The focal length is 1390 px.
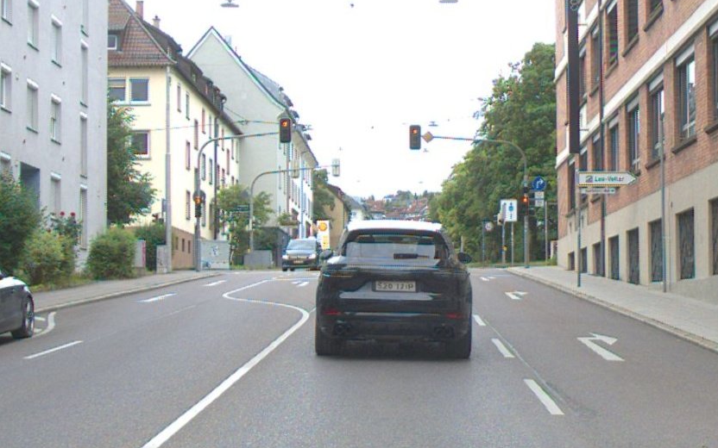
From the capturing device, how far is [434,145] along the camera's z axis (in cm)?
6153

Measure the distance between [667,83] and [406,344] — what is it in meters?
20.5

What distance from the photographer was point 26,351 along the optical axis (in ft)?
66.5

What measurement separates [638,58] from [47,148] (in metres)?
21.7

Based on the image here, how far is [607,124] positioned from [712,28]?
16.1 meters

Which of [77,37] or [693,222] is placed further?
[77,37]

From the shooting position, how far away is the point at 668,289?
34952 mm

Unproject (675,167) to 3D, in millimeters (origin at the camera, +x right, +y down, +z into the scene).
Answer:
(7921, -1359, 34533)

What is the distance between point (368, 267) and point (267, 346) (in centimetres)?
314

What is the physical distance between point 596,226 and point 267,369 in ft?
113

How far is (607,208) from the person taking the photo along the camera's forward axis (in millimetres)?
46534

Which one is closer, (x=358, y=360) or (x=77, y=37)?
(x=358, y=360)

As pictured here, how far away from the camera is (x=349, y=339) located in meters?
16.9

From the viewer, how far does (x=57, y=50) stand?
5225cm

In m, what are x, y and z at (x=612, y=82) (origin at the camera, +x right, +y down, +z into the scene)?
(8.26, -4.42, 45.11)

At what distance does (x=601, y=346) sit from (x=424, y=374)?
5770 mm

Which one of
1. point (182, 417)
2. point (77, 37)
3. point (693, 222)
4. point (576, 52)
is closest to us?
point (182, 417)

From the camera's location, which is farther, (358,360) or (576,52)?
(576,52)

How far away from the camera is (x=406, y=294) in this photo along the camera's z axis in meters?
16.6

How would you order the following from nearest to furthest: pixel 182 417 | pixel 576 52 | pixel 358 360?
pixel 182 417
pixel 358 360
pixel 576 52

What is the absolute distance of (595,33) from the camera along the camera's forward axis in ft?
164

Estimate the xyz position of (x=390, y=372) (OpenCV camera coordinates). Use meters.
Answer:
(0.36, 1.60, 15.71)

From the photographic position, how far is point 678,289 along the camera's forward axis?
34.1 m
